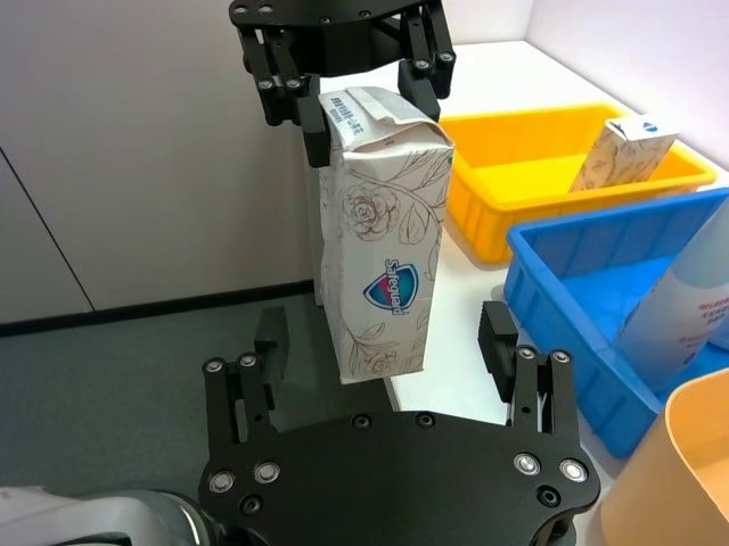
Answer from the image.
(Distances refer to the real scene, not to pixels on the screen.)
distance between pixel column 134, row 206 and pixel column 328, row 155	104.6 centimeters
pixel column 449, row 393 ↔ pixel column 23, row 68 distance	96.4 centimeters
more distant of pixel column 134, row 206 / pixel column 23, row 68	pixel column 134, row 206
depth diff pixel column 275, row 147 - pixel column 328, row 155	85.2 centimeters
pixel column 449, row 393 depth estimate	34.8 centimeters
